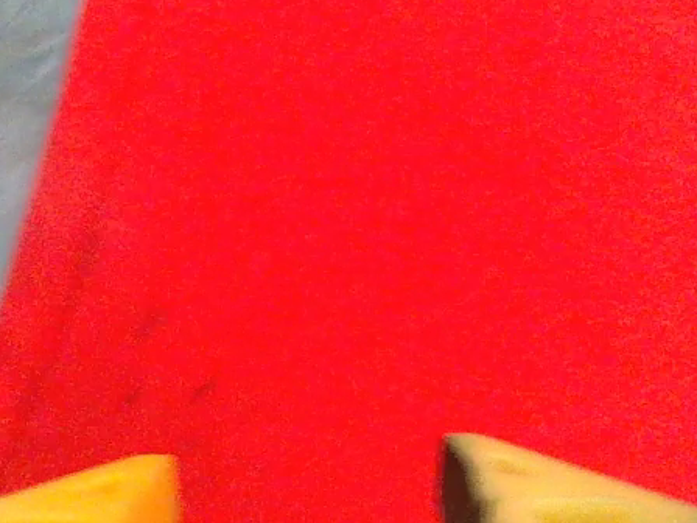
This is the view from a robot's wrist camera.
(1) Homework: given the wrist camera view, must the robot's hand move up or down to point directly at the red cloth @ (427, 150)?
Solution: Up
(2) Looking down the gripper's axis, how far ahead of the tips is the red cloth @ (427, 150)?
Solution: 4.2 in
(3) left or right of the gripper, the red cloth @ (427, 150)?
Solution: Right
